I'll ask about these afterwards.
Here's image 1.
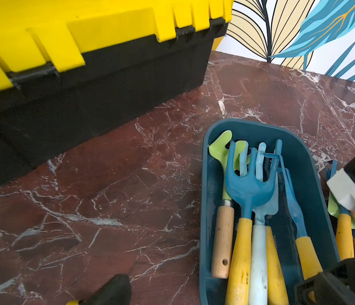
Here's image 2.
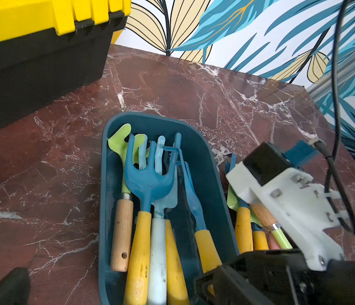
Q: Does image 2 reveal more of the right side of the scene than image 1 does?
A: yes
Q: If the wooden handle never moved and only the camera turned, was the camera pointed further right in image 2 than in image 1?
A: yes
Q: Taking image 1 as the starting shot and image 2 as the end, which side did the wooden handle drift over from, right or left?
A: right
